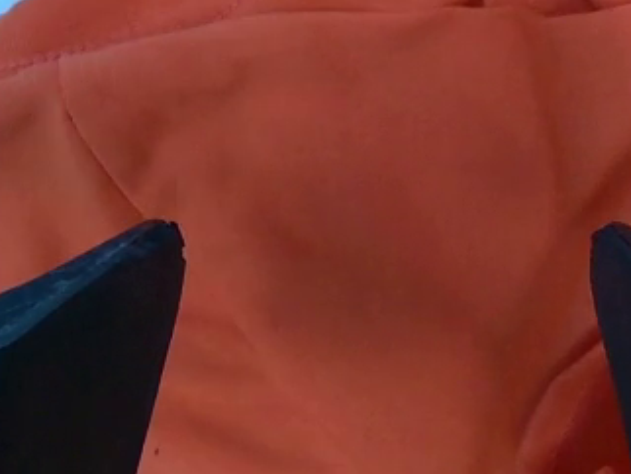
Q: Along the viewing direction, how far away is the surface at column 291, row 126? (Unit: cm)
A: About 19 cm
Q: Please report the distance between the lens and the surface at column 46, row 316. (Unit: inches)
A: About 4 in
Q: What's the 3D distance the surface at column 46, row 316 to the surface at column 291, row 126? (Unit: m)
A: About 0.10 m
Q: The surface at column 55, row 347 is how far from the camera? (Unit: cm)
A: About 11 cm
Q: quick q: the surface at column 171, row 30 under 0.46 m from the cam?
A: Yes
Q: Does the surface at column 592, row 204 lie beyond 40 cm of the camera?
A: No
